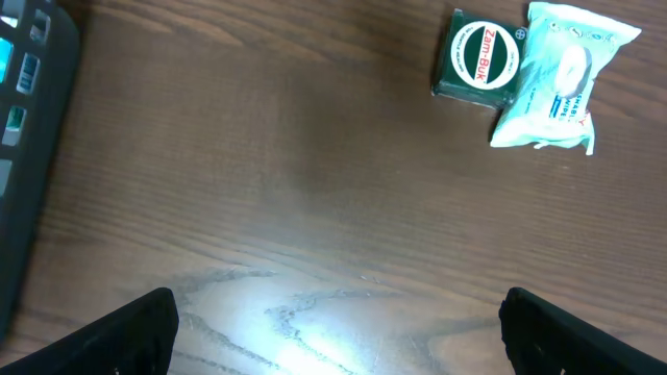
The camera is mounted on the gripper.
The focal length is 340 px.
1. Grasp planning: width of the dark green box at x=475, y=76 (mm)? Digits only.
62
